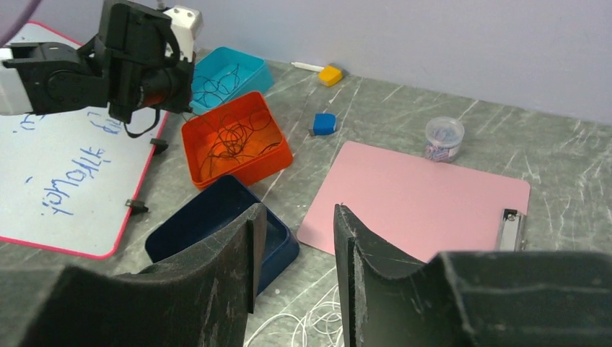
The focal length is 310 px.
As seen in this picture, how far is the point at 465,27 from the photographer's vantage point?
0.512 metres

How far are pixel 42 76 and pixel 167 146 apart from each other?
0.368 m

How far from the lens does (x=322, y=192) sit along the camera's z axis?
0.547 m

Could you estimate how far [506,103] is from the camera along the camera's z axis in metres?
0.574

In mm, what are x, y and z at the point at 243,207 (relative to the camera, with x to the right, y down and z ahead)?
(-123, 65, 568)

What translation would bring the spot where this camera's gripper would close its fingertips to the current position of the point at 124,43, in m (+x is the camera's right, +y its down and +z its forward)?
(-0.210, -0.167, 0.208)

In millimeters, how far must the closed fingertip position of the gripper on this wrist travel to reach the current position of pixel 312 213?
382

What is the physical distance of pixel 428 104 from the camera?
61.7cm

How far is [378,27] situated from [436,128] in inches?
9.22

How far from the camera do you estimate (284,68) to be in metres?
0.790

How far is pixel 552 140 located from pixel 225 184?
0.559 meters

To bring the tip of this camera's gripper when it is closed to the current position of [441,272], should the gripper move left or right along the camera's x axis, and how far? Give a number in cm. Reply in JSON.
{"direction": "right", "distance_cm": 2.0}

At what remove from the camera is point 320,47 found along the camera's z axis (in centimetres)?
71.2

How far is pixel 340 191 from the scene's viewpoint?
1.775 ft

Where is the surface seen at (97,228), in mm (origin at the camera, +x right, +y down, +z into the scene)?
(-375, 100, 545)

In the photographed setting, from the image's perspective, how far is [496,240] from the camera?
0.440 meters

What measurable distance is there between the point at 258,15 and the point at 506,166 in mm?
615

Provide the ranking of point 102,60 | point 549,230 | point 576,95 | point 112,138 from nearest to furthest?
1. point 102,60
2. point 549,230
3. point 576,95
4. point 112,138

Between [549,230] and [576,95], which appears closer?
[549,230]

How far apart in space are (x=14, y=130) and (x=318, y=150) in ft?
1.720

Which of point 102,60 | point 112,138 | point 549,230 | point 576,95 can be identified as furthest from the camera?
point 112,138

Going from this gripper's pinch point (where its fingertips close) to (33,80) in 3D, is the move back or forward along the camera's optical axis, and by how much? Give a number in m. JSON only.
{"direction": "forward", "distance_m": 0.166}

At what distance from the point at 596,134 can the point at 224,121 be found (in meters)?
0.683

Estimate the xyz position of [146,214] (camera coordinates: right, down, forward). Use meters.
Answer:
(-0.322, 0.083, 0.609)

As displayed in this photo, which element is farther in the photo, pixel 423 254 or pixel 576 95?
pixel 576 95

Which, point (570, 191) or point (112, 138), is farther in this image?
point (112, 138)

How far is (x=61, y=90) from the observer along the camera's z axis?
0.330 meters
